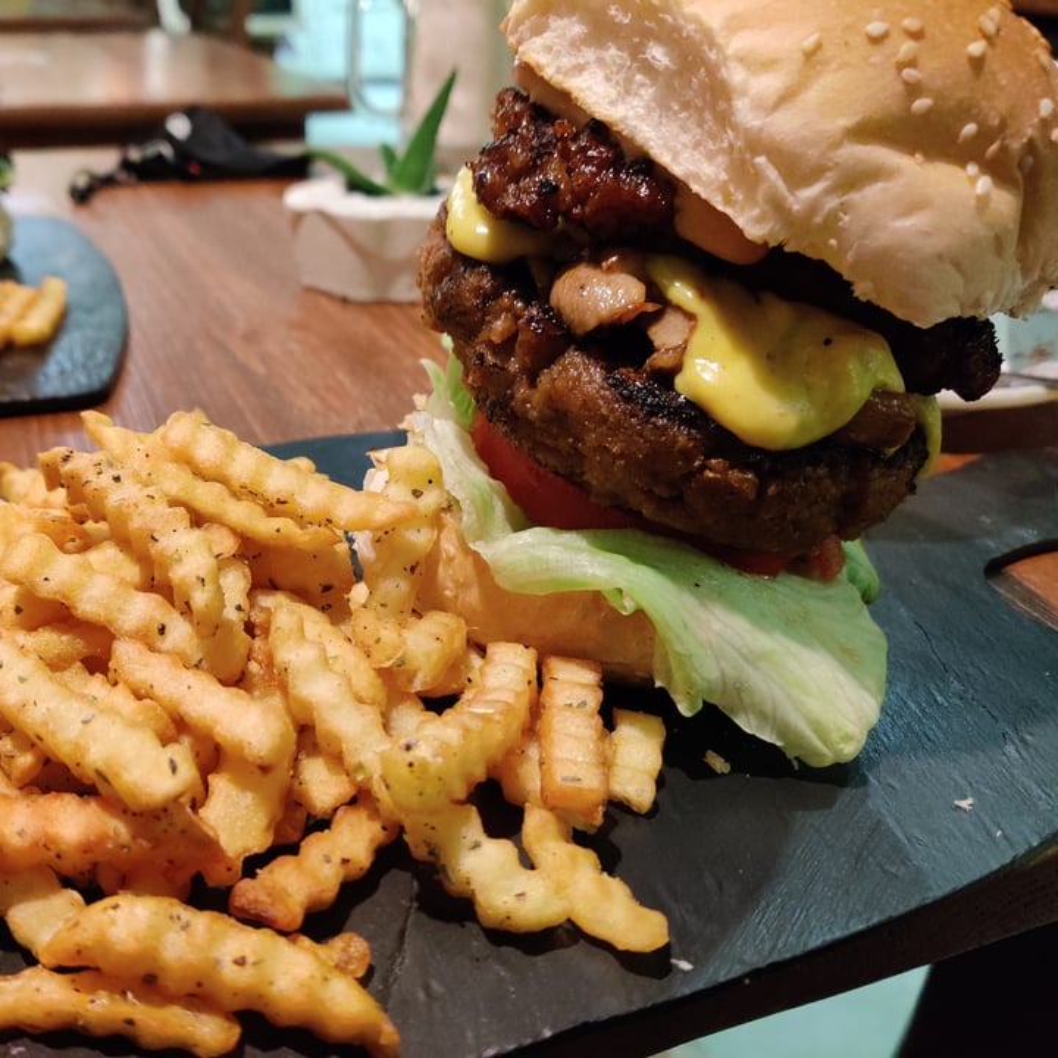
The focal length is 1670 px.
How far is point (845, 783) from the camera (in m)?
0.307
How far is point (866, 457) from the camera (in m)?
0.306
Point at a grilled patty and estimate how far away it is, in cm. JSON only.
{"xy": [631, 372], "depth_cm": 30.1}
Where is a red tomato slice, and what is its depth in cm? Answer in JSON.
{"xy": [591, 515], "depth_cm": 32.2}
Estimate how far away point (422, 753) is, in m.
0.261
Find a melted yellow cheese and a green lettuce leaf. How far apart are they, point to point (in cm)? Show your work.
Melted yellow cheese: pixel (732, 340), depth: about 29.2 cm
Green lettuce leaf: pixel (689, 604), depth: about 30.6 cm
Gap across the image: about 4.7 cm
Depth gap = 30.6 - 29.2 = 1.4 cm
Total distance = sqrt(gap across the image^2 + depth gap^2) = sqrt(4.7^2 + 1.4^2) = 4.9 cm
